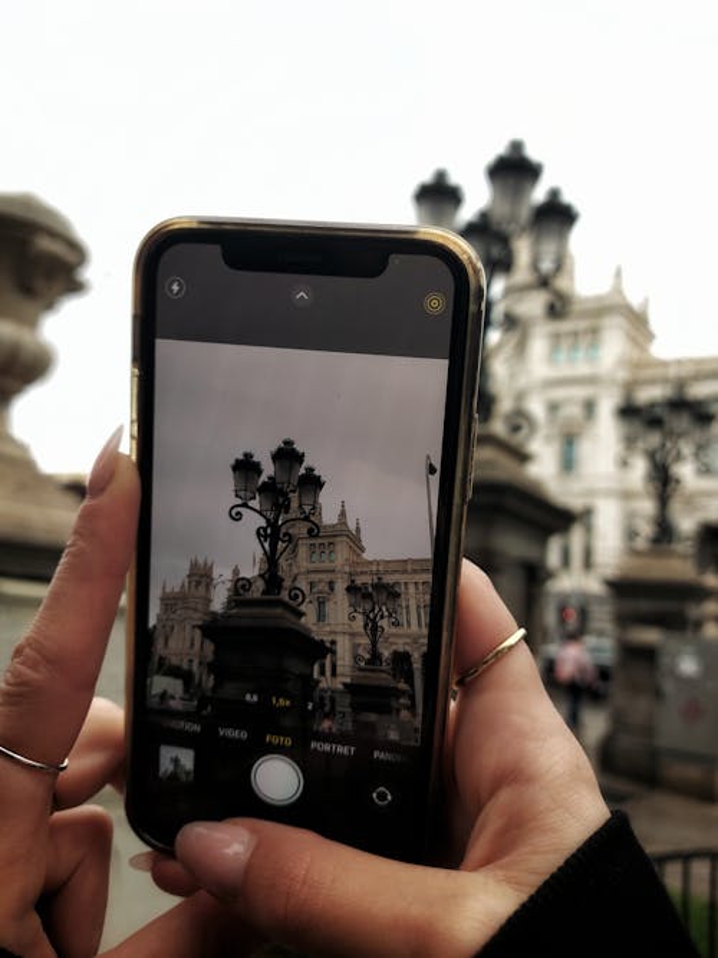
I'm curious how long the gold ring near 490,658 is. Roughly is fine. about 21 millimeters
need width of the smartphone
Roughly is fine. about 74 millimeters
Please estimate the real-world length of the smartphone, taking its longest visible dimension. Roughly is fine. about 139 millimeters
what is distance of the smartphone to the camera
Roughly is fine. about 319 millimeters
